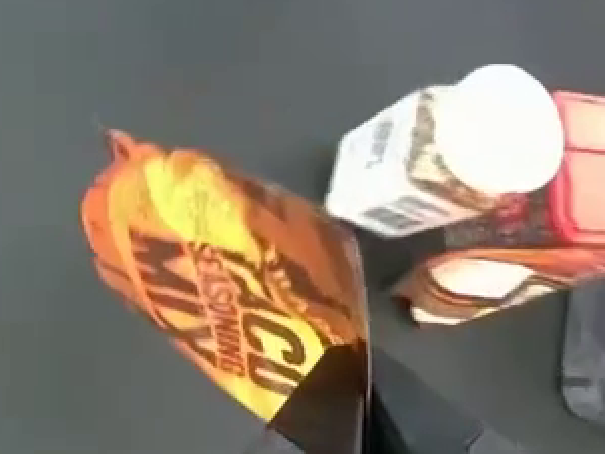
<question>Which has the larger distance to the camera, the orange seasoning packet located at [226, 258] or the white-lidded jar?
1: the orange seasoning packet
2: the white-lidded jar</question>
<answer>2</answer>
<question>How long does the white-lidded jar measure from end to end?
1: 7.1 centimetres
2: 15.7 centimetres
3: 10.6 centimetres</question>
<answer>3</answer>
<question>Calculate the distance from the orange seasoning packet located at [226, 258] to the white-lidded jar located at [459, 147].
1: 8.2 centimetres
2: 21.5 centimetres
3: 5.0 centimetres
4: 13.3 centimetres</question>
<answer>4</answer>
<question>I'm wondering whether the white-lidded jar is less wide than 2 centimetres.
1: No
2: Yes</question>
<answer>1</answer>
